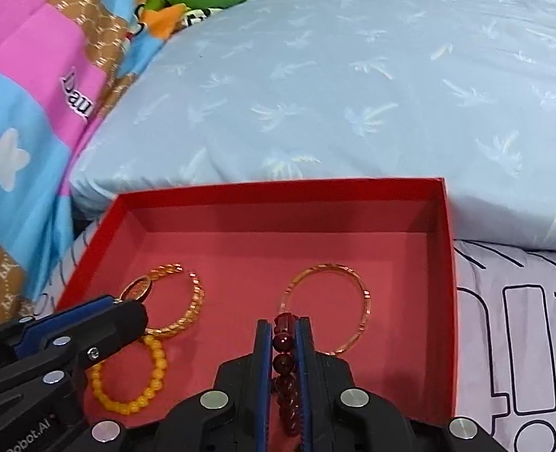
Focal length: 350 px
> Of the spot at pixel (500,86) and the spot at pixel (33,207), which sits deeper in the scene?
spot at pixel (33,207)
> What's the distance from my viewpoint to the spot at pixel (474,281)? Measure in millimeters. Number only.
184
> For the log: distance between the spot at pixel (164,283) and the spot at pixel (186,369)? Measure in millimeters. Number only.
72
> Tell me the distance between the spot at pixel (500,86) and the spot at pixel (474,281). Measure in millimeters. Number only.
185
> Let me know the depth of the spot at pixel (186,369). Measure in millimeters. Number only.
201
